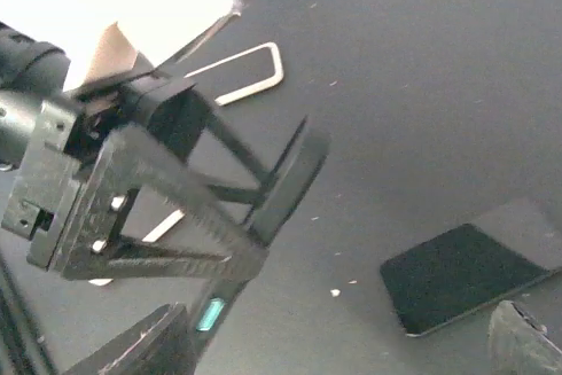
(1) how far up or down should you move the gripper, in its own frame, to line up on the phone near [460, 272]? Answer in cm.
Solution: 16.2 cm down
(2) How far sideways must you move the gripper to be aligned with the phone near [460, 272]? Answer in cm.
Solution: 10.0 cm to the right
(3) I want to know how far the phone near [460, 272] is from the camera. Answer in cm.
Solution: Approximately 36.4 cm
